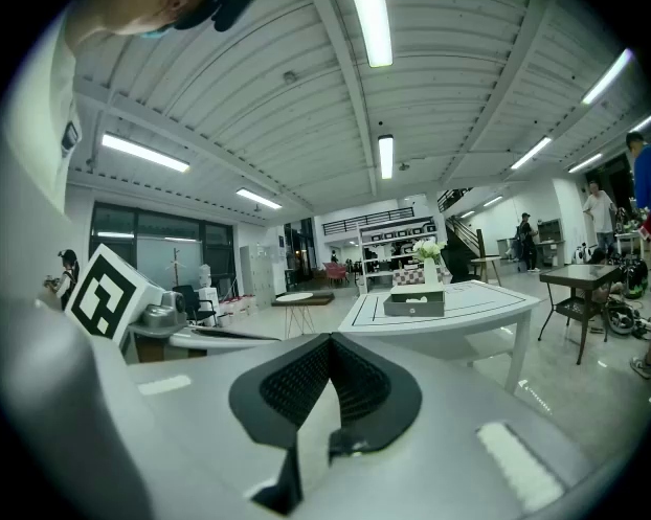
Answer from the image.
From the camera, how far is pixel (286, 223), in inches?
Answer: I'd say 182.0 inches.
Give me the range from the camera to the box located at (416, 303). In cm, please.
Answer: Approximately 52.8 centimetres.
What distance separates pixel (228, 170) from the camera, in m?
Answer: About 2.264 metres from the camera.
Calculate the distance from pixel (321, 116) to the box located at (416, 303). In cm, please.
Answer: Close to 219.1 centimetres.
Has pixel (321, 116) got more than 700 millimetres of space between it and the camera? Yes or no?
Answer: yes
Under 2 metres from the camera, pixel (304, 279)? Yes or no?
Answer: no
